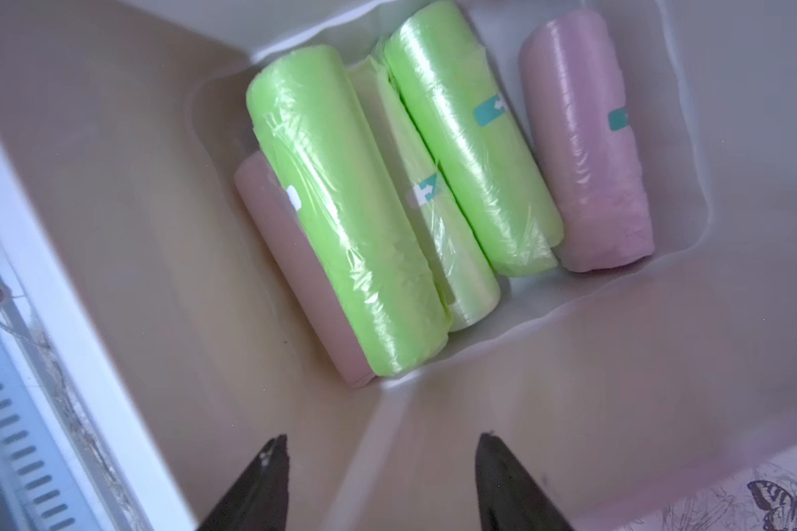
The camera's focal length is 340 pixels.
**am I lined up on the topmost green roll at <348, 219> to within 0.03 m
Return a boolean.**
false

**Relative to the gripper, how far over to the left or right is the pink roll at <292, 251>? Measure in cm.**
left 5.0 cm

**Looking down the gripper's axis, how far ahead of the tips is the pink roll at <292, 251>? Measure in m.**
0.104 m

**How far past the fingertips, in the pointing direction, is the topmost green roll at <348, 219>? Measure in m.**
0.077 m

